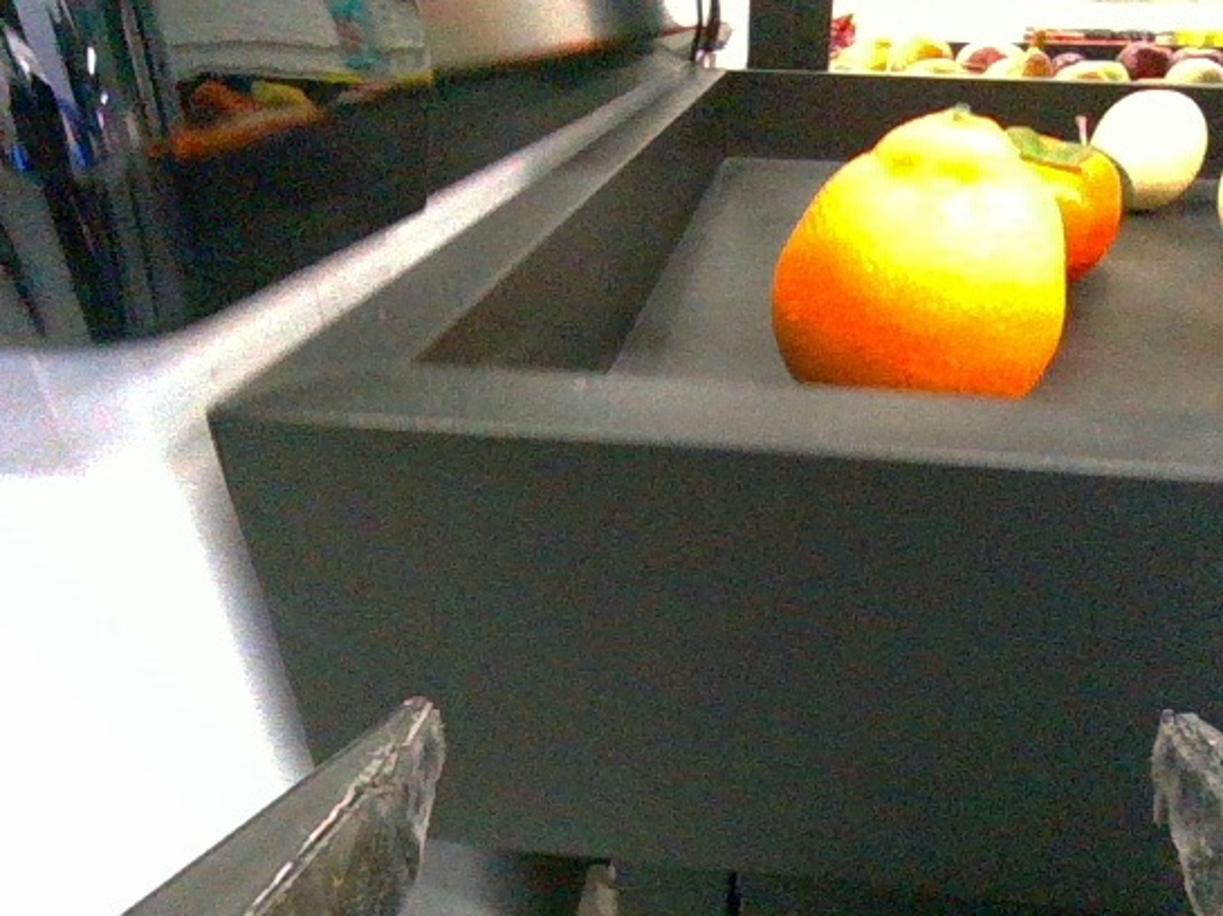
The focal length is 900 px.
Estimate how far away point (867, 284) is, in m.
0.24
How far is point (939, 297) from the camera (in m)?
0.24
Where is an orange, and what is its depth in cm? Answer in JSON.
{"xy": [918, 259], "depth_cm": 23.7}
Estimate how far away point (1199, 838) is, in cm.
9.1
